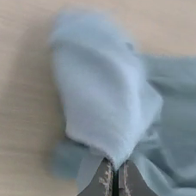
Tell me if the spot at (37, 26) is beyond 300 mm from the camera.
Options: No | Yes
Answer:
Yes
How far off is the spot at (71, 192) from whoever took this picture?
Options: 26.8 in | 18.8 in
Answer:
18.8 in
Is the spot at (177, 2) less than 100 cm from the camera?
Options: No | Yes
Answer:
Yes
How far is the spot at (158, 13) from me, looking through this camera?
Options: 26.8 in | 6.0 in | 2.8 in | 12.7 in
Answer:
26.8 in
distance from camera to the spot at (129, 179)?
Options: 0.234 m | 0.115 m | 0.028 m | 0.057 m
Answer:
0.115 m
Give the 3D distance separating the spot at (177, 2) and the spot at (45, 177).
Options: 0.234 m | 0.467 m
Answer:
0.467 m
